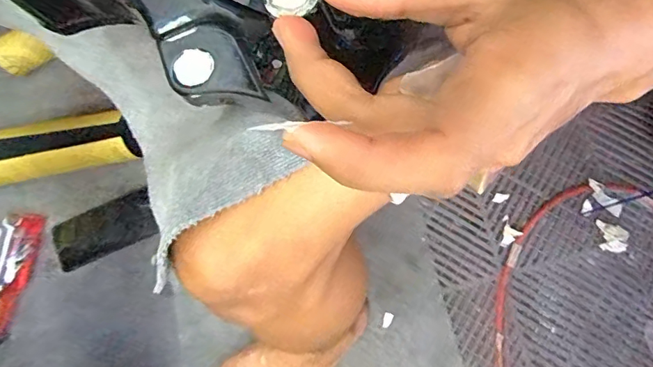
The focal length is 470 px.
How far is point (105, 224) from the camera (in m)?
0.736
